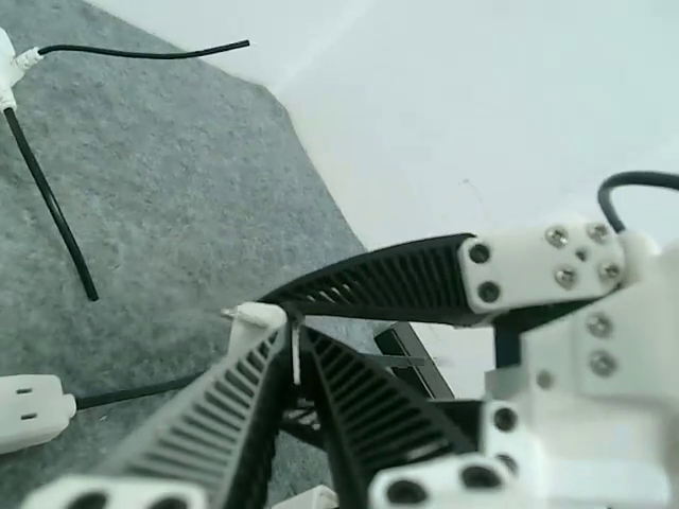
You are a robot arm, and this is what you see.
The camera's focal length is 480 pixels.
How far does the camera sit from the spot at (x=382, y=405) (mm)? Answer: 89 mm.
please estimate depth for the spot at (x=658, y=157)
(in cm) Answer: 49.7 cm.
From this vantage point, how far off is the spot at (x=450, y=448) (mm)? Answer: 78 mm.
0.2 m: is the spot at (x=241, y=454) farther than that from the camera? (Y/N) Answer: N.
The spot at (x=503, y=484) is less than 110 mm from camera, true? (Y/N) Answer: Y.
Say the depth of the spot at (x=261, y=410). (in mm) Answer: 94 mm.
